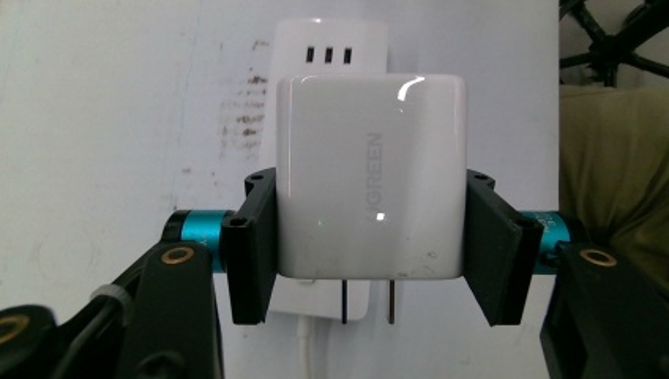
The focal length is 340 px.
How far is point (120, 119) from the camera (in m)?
0.295
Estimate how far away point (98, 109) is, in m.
0.298
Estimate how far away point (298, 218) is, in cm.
8.9
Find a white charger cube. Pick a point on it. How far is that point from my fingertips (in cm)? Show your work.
Where the fingertips would meet: at (363, 212), depth ≈ 11.4 cm
White charger cube: at (373, 199), depth ≈ 8.7 cm
Ahead = object depth − fingertip depth = 8.7 − 11.4 = -2.7 cm
Right of the fingertips ≈ 0.0 cm
Down from the fingertips ≈ -0.5 cm
Distance = √(ahead² + right² + down²) = √((-2.7)² + 0.0² + (-0.5)²) = 2.7 cm
